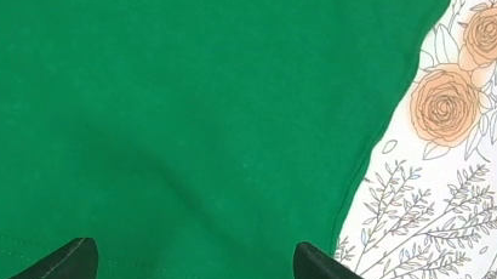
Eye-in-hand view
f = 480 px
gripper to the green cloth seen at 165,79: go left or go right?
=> Left
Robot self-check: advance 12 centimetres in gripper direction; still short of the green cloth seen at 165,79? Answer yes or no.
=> No
